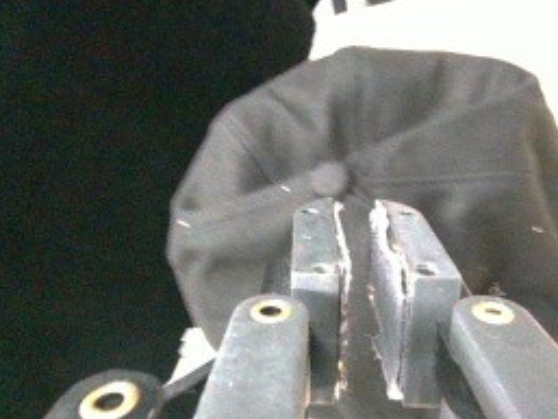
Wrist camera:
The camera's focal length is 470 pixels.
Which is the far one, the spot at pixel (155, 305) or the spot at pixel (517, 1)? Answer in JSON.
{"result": "spot at pixel (155, 305)"}
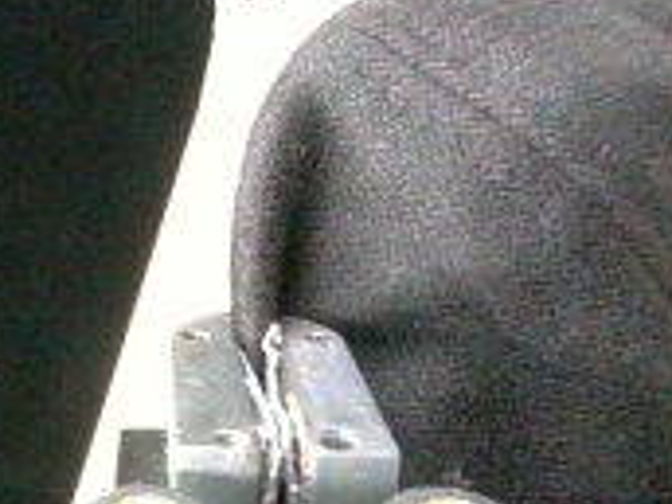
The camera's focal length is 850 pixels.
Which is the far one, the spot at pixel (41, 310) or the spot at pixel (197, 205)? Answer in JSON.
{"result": "spot at pixel (41, 310)"}
